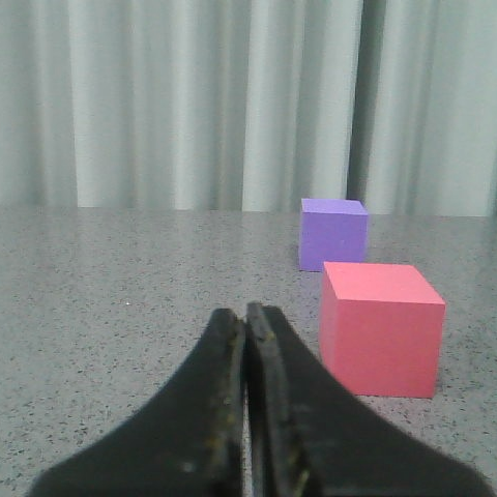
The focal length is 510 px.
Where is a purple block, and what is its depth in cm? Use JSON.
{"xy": [333, 234], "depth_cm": 48.1}
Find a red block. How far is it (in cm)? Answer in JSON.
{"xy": [378, 327], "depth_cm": 28.7}
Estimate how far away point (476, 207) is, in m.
0.731
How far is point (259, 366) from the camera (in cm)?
9.4
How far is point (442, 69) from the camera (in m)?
0.704
